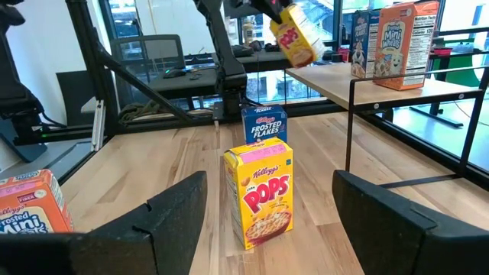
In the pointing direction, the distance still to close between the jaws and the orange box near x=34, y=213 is 11.8 centimetres.
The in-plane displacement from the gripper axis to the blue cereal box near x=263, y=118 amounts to 1.4 centimetres to the right and 6.1 centimetres down.
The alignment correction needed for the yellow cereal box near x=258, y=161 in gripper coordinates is 0.1 centimetres to the left and 6.4 centimetres down.
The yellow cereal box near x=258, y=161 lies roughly 16.2 centimetres from the fingertips.
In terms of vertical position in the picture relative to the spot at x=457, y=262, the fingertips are further up.
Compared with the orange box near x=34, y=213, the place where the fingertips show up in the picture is higher.
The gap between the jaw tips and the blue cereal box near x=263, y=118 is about 31.9 centimetres.
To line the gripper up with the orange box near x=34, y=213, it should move 23.7 centimetres to the left and 11.0 centimetres down.
